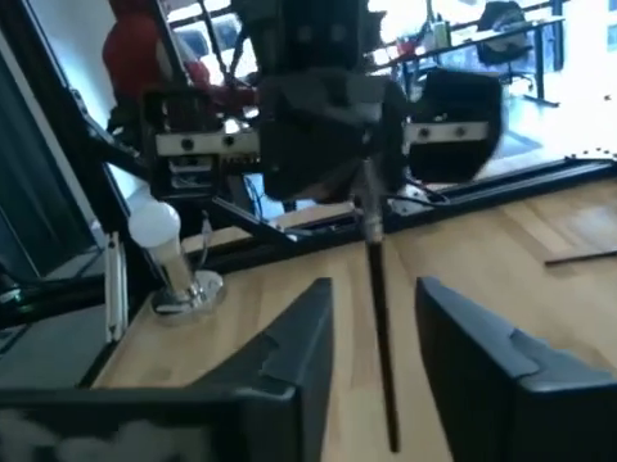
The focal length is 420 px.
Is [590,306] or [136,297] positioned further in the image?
[136,297]

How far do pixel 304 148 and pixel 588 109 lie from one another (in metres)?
3.995

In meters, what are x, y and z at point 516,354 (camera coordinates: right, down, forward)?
(0.033, 0.020, 0.064)

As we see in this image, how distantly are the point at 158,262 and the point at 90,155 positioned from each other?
0.170 m

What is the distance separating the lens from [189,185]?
0.225m

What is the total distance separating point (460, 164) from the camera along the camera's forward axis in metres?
0.233

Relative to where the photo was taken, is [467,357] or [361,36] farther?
[361,36]

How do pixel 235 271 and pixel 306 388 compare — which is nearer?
pixel 306 388

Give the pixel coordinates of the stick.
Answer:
(381, 320)

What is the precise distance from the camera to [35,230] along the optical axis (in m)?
3.068

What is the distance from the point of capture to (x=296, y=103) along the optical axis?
18.3 centimetres

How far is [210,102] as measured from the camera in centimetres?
21.2

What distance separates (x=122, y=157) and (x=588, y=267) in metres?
0.576

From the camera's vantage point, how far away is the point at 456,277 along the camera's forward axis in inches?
18.48

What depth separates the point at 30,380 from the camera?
2078 millimetres

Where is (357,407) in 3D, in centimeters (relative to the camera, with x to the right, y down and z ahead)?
(4.2, 14.8, 34.9)

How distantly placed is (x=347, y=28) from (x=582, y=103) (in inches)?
166.04

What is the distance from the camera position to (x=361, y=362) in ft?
1.290
